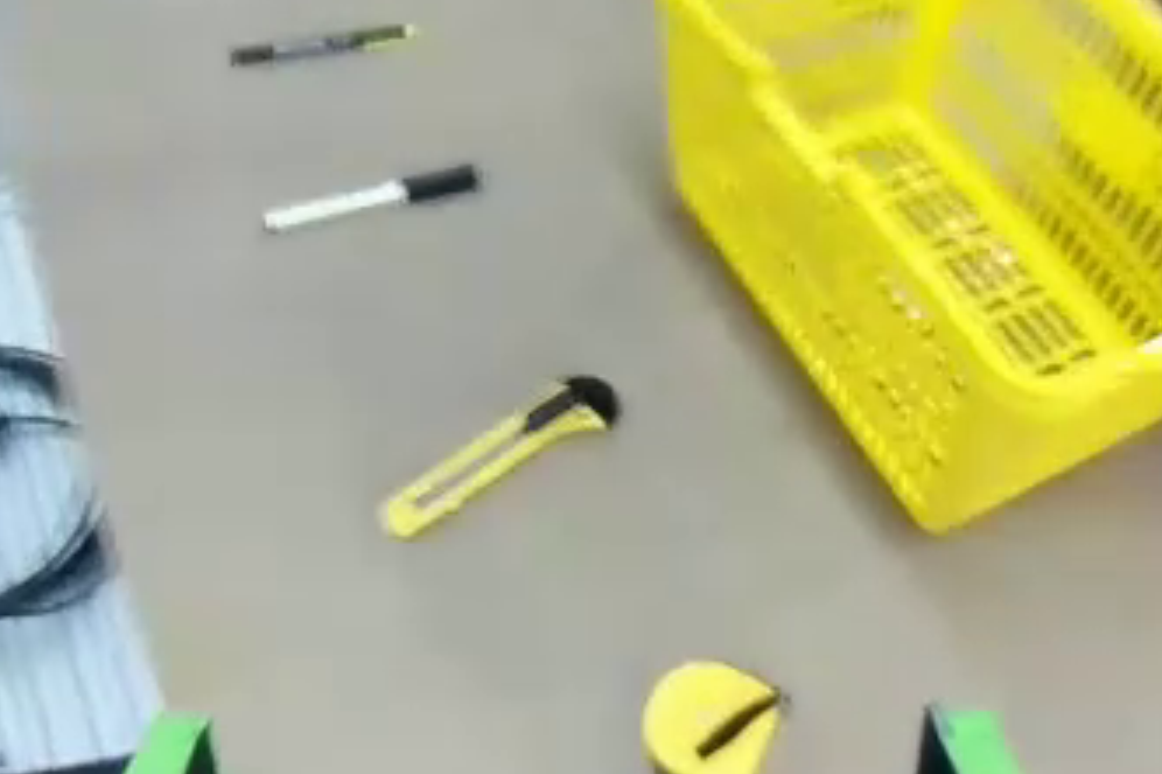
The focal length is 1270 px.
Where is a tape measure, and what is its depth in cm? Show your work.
Position in the image: (712, 730)
Opposite edges: (647, 698), (763, 755)
Span in pixels = sqrt((763 - 647)^2 + (755 - 698)^2) = 129 px
Physical span ≈ 6.0 cm
Depth = focal length * physical span / span in pixels = 1270 * 6.0 / 129 = 59.1 cm
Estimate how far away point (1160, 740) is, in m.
0.580
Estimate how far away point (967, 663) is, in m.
0.607
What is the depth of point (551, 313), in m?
0.734
